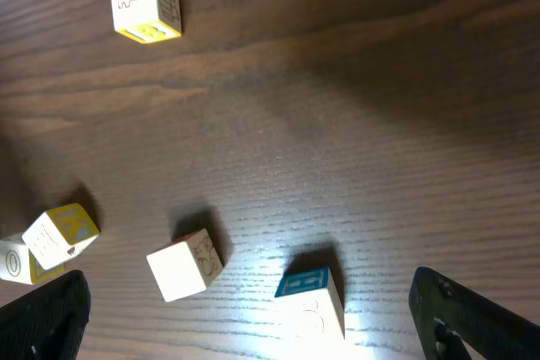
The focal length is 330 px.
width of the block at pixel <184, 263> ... 0.039 metres
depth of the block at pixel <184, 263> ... 0.187 metres
